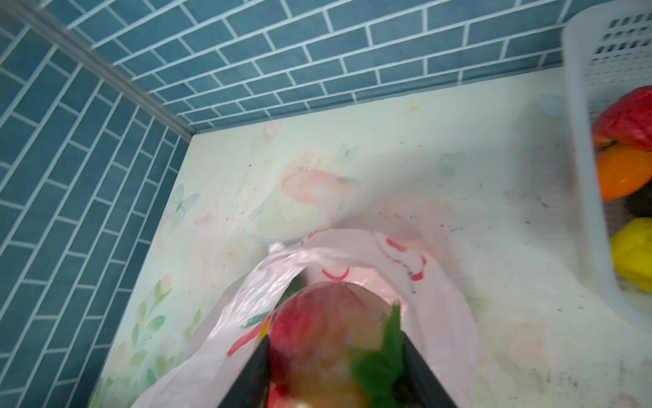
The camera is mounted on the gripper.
1. Check the photo: how much farther is point (145, 229) than point (493, 282) (inches)? Leave out the unit.
12.9
2. Give me the range from the camera to point (69, 187). I need it in inches. Leave out the unit.
20.0
3. From this vantage point, how far off is point (241, 130) (inches)? Leave out the unit.
25.7
4. Give the 3D distance separating point (582, 165) and point (419, 40). I need it in inches. Leave out the unit.
12.0
